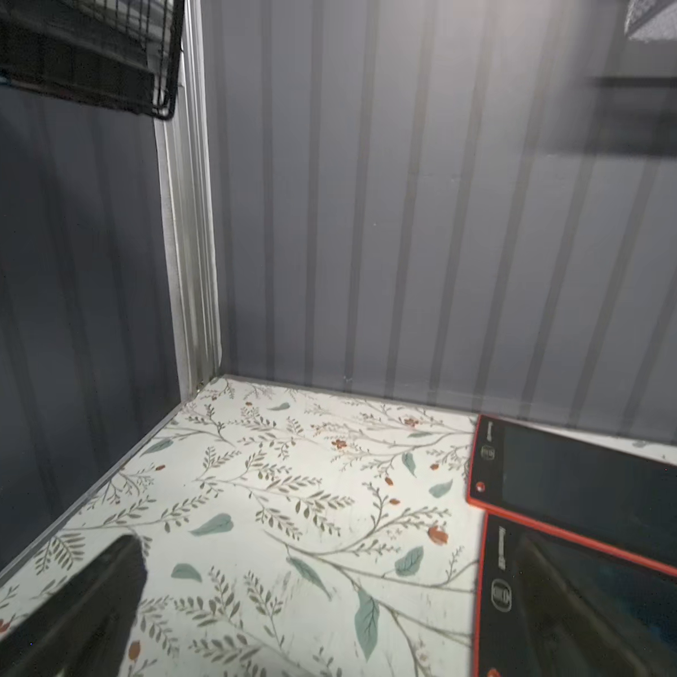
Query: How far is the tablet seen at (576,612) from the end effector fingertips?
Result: 2.1 inches
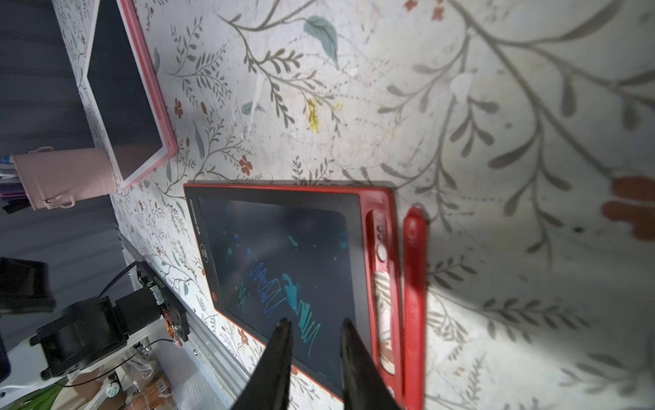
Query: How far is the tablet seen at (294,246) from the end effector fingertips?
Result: 2.4 inches
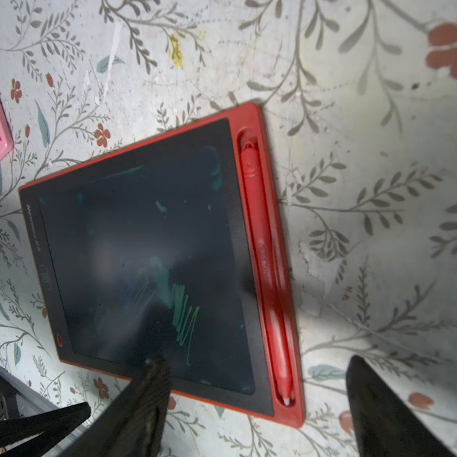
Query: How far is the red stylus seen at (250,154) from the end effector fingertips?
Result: 3.2 inches
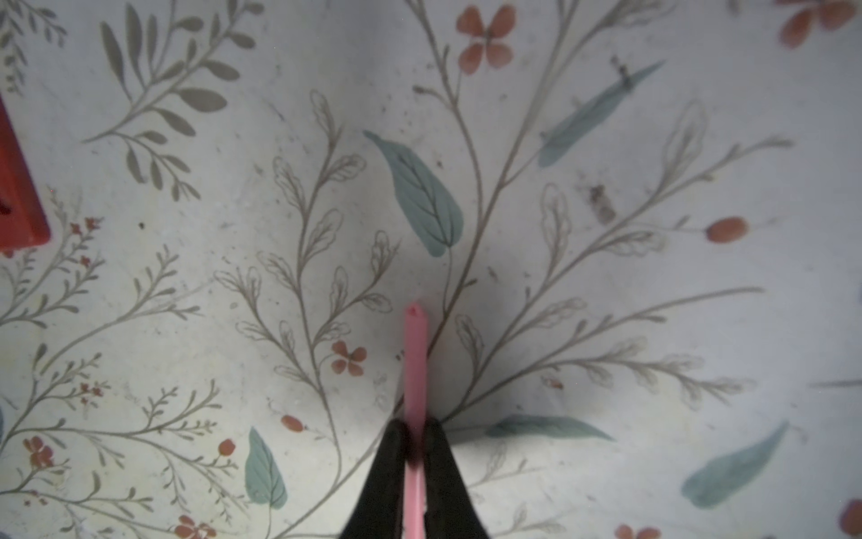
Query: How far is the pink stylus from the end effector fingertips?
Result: 1.5 inches
